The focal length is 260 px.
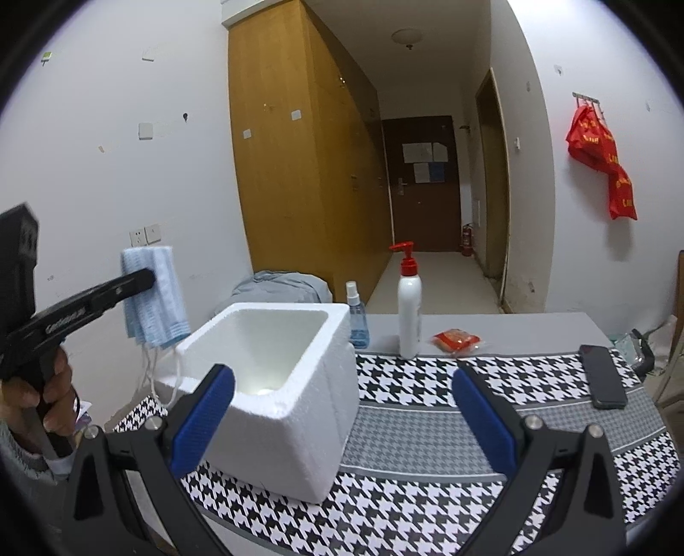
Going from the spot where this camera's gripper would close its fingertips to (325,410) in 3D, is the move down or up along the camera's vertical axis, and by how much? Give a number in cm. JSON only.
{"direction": "down", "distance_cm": 7.2}

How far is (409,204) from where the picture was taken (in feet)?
11.870

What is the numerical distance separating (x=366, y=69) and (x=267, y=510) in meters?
3.643

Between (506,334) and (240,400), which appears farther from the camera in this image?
(506,334)

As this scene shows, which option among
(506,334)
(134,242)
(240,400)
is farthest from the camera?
(134,242)

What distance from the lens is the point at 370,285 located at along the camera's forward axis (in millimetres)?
2512

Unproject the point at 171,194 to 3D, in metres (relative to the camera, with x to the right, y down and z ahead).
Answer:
(-0.870, -0.494, 1.061)

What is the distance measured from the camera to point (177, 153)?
104.3 cm

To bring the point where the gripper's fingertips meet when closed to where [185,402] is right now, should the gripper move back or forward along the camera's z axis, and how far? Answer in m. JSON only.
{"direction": "back", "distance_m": 0.052}

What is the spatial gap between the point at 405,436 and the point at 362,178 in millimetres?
2321

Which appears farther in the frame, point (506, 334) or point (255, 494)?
point (506, 334)

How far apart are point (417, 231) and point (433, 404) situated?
145.69 inches

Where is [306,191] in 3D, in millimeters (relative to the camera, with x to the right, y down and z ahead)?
(-208, -577, 1435)

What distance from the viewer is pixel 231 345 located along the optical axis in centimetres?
32.3

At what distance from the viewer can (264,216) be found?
1.580 m

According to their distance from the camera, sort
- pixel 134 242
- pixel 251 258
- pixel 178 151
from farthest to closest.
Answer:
pixel 251 258 → pixel 178 151 → pixel 134 242

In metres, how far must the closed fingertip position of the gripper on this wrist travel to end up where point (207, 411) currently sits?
0.071

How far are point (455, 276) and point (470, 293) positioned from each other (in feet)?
1.635

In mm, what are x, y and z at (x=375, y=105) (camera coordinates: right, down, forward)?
(466, -2564, 2945)

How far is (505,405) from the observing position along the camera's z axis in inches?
2.92

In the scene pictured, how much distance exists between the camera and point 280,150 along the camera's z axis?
137.1cm

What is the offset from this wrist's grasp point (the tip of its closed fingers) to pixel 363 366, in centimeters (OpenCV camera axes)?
(3.5, 9.5, 31.5)

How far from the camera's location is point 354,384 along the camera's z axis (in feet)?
1.067

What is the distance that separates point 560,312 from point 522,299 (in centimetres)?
41.7

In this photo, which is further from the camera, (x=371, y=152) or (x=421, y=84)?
(x=421, y=84)

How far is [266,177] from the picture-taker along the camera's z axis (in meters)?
1.470

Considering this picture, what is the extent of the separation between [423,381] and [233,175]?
1650 mm
